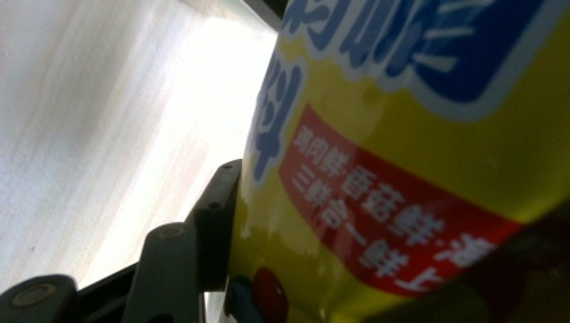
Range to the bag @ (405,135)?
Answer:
4.9 centimetres
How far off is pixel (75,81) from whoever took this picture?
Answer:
14.0 centimetres
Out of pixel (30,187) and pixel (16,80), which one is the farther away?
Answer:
pixel (30,187)
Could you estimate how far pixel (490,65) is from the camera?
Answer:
4.2 centimetres
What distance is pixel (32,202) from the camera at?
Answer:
15.2 centimetres
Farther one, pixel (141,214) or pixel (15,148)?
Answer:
pixel (141,214)
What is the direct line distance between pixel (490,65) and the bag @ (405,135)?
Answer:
1.5 centimetres
